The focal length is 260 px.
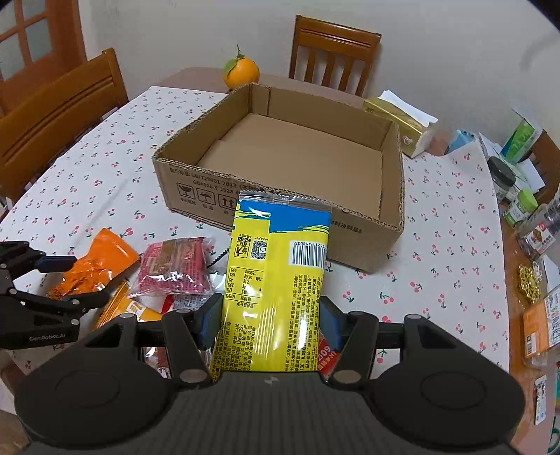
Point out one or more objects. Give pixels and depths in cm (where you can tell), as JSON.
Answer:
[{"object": "open cardboard box", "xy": [196, 189], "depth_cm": 24.9}, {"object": "orange fruit", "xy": [242, 73], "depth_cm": 46.8}, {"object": "gold tissue box", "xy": [402, 122]}, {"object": "long yellow-and-blue snack pack", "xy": [276, 280], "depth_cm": 14.2}]

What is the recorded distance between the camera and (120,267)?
232 millimetres

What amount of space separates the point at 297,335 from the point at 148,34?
1772 millimetres

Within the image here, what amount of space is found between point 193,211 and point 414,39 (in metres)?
1.23

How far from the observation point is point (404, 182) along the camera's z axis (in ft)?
0.82

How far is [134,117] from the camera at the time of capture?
1.412ft

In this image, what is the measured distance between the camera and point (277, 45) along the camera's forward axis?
3.345 ft

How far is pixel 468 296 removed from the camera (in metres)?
0.26

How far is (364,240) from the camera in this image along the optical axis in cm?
22.9

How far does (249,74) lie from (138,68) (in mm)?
1415

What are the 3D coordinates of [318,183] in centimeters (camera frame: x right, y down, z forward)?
(6.1, -7.2, 32.7)

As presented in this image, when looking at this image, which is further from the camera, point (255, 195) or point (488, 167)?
point (488, 167)

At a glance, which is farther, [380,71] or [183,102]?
[380,71]

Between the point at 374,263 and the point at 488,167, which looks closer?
the point at 374,263

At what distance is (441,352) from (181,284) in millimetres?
192

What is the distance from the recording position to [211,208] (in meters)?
0.27

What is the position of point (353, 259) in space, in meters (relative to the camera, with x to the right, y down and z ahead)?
(0.084, 0.019, 0.256)

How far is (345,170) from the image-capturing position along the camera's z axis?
352mm
